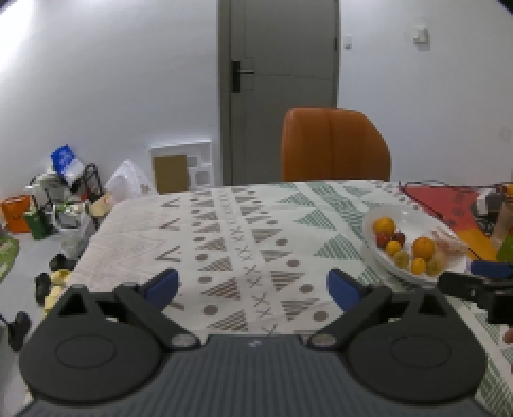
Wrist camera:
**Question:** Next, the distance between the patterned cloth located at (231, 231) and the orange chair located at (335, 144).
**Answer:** About 623 millimeters.

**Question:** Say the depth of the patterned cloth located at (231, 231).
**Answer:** Roughly 393 millimeters from the viewpoint.

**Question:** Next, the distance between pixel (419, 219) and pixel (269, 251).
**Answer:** Roughly 299 millimeters.

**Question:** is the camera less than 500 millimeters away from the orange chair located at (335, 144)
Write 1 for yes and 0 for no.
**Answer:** 0

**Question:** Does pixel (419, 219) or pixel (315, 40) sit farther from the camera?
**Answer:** pixel (315, 40)

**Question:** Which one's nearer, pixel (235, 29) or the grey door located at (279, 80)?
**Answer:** Closer: pixel (235, 29)

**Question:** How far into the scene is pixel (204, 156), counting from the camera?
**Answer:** 1656 millimeters or so.

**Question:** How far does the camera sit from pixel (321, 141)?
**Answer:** About 796 millimeters from the camera.

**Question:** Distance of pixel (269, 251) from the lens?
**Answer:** Looks like 355 millimeters.

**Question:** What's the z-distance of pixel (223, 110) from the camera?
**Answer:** The depth is 1532 millimeters.

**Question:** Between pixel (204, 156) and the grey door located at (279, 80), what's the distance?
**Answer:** Straight line: 764 millimeters.

